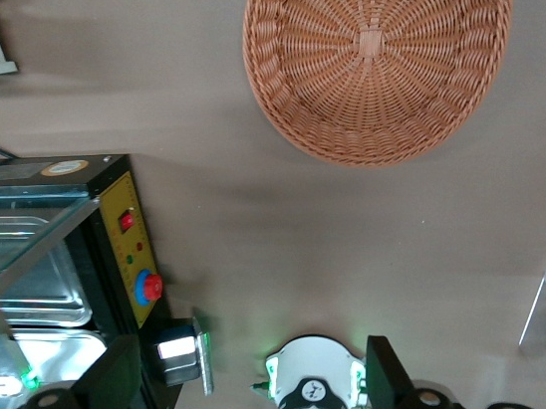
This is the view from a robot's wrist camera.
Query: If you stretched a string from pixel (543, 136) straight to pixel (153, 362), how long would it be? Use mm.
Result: 699 mm
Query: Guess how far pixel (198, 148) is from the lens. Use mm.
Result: 578 mm
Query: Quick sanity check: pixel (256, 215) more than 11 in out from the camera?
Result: Yes
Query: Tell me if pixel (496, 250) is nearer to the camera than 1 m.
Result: Yes
